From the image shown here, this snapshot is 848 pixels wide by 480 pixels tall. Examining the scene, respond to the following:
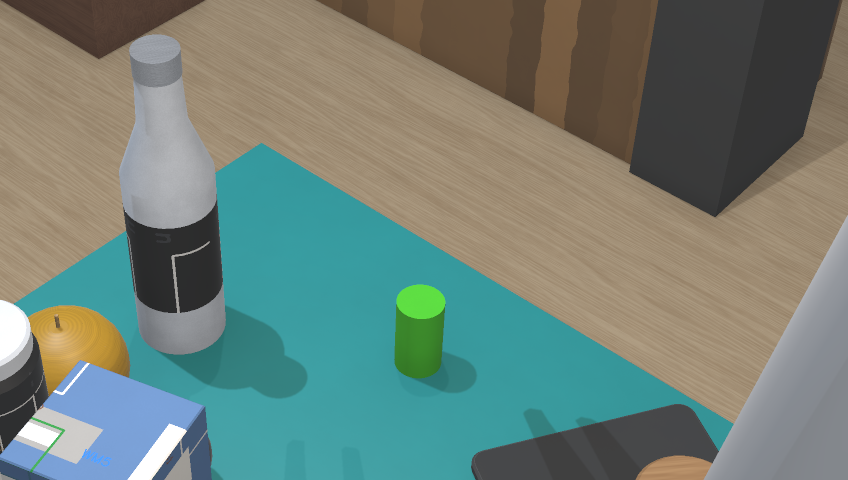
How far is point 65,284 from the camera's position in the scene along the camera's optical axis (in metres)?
1.062

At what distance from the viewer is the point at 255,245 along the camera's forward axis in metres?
1.100

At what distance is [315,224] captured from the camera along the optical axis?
111.9 cm

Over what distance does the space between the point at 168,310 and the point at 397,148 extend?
138.9 centimetres

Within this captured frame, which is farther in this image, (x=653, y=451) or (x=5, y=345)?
(x=653, y=451)

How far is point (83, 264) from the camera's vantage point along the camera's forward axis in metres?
1.078

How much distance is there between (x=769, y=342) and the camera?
2.072 metres

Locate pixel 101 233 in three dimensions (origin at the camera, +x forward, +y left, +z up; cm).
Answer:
(218.5, 47.2, 1.0)

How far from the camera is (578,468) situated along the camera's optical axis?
37.23 inches

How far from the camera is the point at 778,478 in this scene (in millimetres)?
368

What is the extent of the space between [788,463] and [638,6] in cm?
186.4

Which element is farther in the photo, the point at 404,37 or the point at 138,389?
the point at 404,37

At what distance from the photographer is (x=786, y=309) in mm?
2122

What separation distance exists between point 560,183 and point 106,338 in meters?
1.441

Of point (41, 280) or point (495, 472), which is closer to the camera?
point (495, 472)

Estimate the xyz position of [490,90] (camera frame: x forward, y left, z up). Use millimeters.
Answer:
(2471, -110, 247)

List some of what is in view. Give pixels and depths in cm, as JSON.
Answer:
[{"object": "cylinder", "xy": [419, 331], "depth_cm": 97.8}]

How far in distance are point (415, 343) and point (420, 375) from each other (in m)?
0.031
